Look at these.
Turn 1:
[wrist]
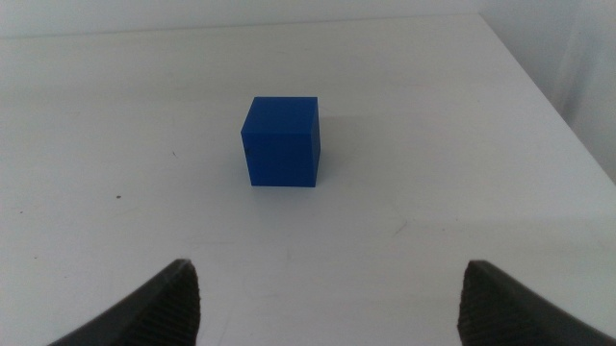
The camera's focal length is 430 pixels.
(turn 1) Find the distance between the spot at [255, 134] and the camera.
309mm.

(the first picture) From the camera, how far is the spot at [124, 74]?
517mm.

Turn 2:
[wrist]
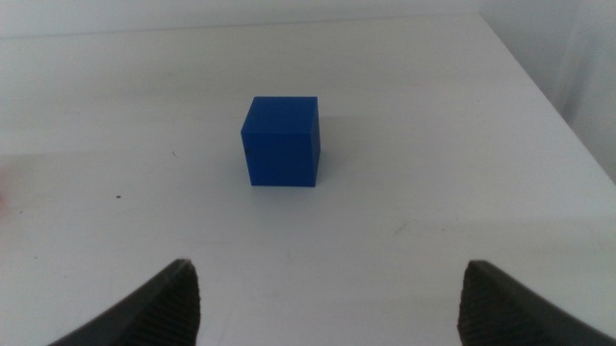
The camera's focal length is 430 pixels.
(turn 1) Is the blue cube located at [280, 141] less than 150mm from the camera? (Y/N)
N.

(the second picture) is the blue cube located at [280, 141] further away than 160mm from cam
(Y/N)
Y.

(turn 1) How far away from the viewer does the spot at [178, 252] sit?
291mm.

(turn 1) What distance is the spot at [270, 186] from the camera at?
338mm.

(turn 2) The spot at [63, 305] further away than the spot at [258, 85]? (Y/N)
N.

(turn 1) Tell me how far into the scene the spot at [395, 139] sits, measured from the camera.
375mm.

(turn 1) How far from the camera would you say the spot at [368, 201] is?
317mm.

